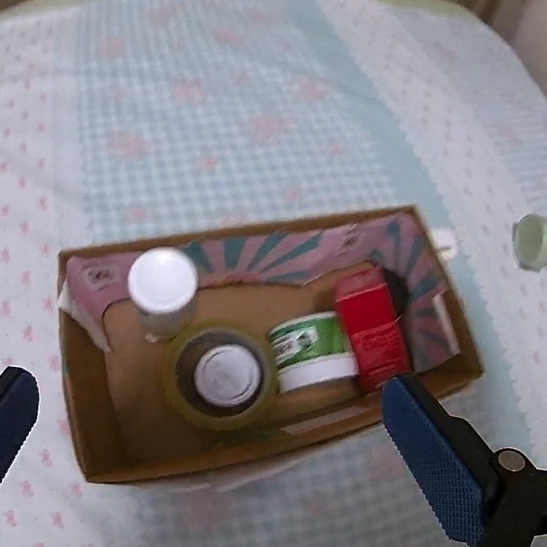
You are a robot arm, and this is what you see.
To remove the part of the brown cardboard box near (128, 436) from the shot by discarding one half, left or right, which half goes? left
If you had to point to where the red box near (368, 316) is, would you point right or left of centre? right
